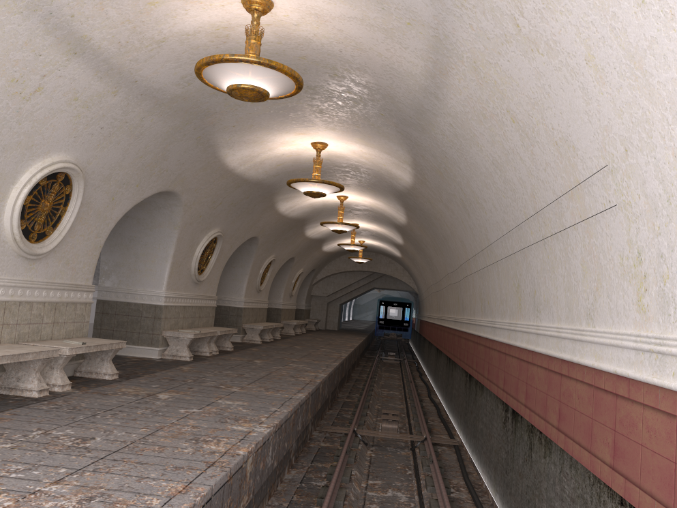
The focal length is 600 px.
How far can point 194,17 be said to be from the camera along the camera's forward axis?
5.91 meters

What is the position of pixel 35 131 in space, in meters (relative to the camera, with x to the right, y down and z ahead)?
(-3.09, -1.25, 6.17)

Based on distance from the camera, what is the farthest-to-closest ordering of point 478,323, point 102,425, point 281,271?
point 281,271
point 478,323
point 102,425

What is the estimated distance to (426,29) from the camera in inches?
197

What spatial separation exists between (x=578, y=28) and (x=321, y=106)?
555 centimetres

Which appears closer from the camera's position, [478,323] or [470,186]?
[470,186]

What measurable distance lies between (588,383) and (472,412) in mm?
6419

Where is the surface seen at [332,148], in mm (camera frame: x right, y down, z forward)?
(-109, -1870, 10760)

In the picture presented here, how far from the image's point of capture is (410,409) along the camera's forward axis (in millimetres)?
14260

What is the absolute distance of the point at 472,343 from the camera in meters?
10.2

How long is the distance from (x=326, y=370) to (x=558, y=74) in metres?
8.64

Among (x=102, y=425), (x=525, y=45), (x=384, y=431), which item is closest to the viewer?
(x=525, y=45)

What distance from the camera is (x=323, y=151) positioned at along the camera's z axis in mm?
10972

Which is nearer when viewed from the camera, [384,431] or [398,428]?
[384,431]

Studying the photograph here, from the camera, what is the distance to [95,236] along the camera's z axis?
8.29m

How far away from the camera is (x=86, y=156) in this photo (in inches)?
284

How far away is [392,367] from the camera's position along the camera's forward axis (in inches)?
1023

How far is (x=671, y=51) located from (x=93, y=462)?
4223 mm

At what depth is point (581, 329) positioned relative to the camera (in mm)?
4321

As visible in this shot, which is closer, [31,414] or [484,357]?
[31,414]

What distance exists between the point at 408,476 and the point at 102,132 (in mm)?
6268

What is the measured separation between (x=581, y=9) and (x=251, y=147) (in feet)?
25.0

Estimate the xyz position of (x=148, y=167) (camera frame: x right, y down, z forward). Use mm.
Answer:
(-2696, -1232, 8606)
